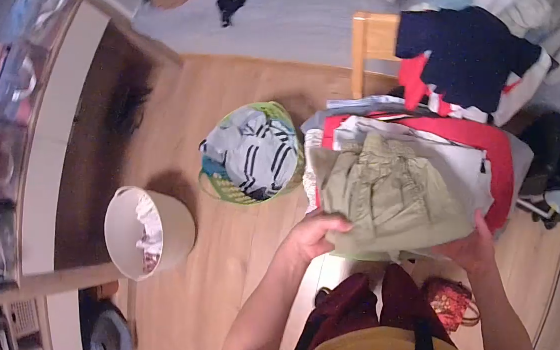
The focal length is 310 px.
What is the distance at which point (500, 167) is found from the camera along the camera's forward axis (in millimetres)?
562

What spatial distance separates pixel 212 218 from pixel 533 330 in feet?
5.319

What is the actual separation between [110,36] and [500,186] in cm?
163.2

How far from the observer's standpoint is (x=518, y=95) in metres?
0.478

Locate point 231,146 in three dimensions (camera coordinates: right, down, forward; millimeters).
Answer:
(-193, -112, 1213)

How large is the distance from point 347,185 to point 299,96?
0.963m

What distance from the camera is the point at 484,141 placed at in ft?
1.922

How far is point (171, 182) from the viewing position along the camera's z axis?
153.7 centimetres

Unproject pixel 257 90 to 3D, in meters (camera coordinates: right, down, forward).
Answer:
(-0.114, -0.401, 1.424)

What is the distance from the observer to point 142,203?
4.444 feet

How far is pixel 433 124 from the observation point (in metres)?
0.635

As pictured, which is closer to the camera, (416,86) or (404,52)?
(404,52)

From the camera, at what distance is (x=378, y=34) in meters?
0.531

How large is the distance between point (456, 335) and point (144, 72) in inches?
76.98

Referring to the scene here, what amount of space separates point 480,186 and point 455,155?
9.3cm

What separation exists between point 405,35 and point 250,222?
1059 millimetres

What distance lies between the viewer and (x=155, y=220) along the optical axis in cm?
137.1

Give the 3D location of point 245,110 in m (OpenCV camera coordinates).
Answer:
(-0.139, -0.249, 1.169)

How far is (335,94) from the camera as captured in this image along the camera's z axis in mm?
1320
